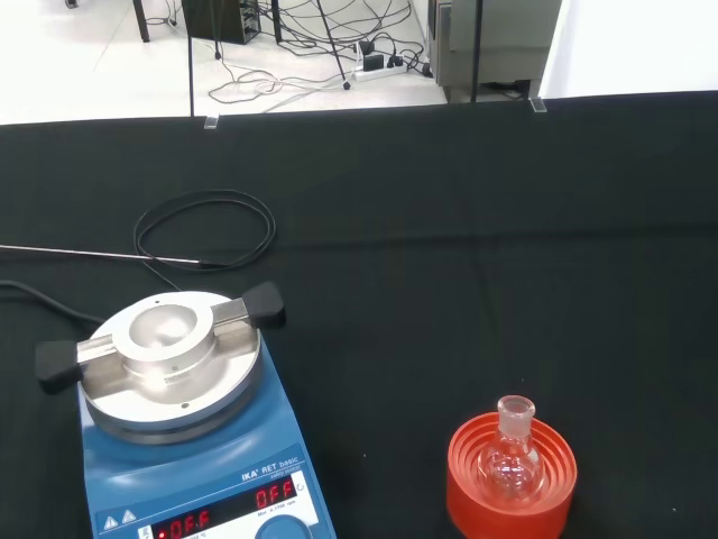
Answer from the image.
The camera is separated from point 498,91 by 2727 mm.
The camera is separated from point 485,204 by 859 mm.
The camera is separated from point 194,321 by 541 mm.
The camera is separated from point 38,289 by 750 mm.
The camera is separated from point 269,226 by 829 mm.
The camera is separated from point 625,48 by 1337 mm.
